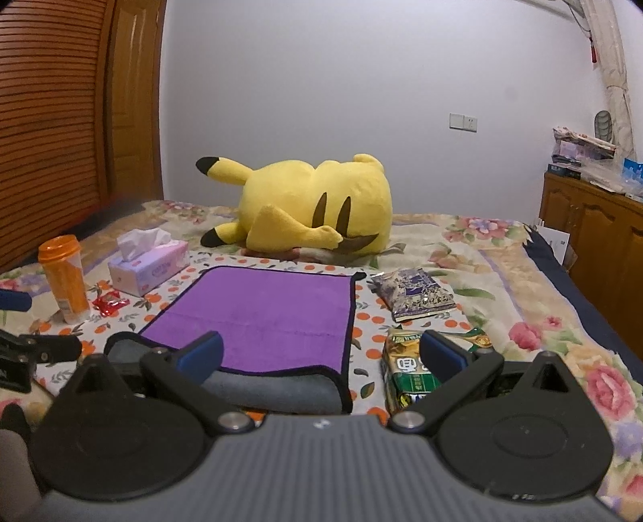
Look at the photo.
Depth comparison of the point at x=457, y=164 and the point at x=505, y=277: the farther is the point at x=457, y=164.
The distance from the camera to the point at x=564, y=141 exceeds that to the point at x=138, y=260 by 722 mm.
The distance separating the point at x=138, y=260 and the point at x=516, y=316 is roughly 708 mm.
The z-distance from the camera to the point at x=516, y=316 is 468 mm.
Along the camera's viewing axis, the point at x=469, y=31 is 1192 mm out.
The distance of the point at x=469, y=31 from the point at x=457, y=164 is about 869 mm.
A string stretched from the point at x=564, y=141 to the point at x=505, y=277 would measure 1355 mm.
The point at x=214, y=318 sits 420 mm from the camera.
